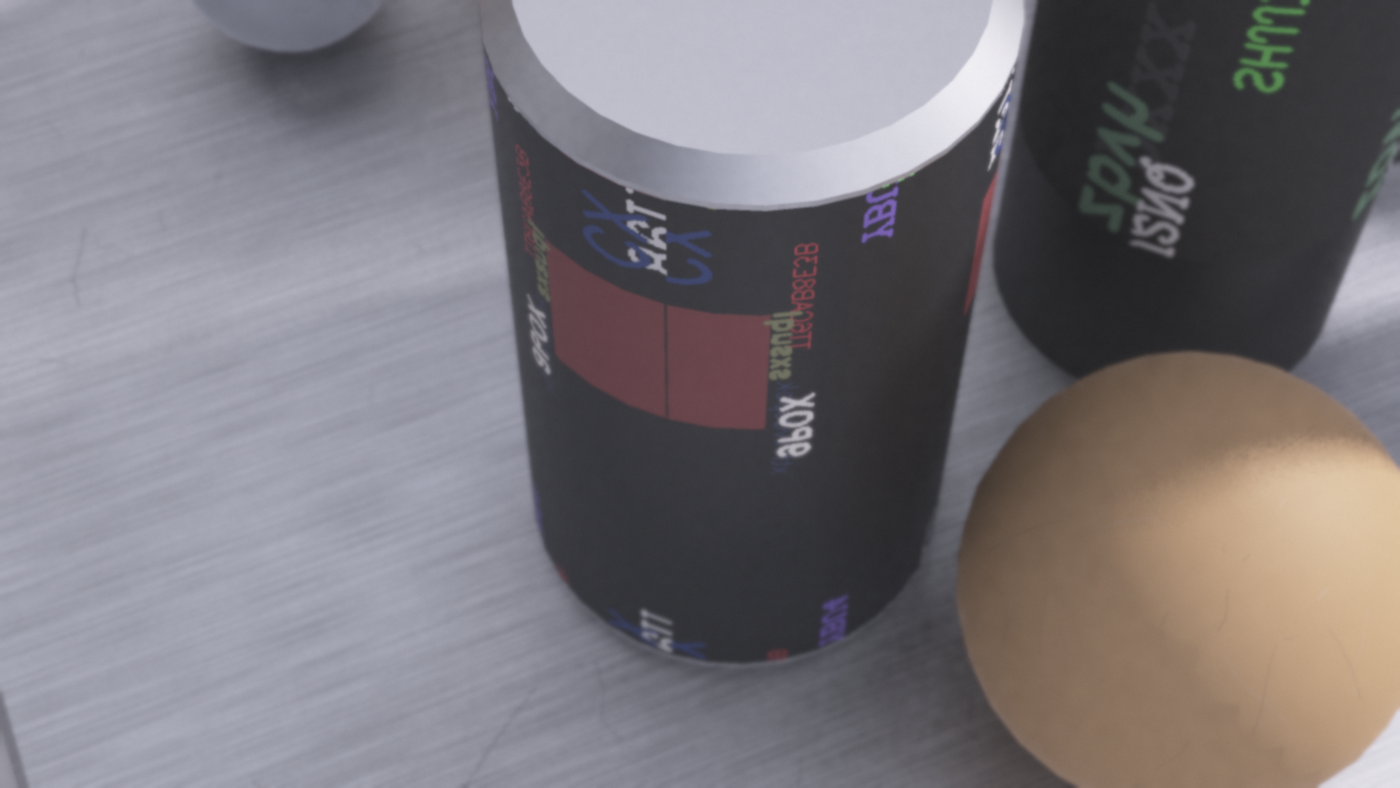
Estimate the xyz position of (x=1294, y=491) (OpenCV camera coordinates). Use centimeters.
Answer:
(7.8, 1.3, 29.2)

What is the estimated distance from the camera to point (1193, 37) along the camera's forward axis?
12.15 inches

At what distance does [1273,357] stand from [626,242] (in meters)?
0.15

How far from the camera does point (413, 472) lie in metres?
0.37

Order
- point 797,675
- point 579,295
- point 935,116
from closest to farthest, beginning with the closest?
point 935,116, point 579,295, point 797,675

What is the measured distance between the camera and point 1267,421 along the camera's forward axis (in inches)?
11.75

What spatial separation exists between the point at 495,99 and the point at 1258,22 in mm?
107

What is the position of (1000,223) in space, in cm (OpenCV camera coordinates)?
(5.2, -2.9, 38.5)

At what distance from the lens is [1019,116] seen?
0.36 m

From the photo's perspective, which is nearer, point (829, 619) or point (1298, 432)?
point (1298, 432)

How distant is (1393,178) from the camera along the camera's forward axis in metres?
0.41

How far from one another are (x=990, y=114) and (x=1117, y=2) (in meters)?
0.06

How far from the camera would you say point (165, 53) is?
1.387 feet

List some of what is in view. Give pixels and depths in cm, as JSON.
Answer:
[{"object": "ball", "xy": [1187, 579], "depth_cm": 28.9}]

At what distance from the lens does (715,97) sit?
25.6 centimetres

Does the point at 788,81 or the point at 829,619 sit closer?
the point at 788,81

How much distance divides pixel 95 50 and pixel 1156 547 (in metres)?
0.23

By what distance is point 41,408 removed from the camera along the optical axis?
0.38m
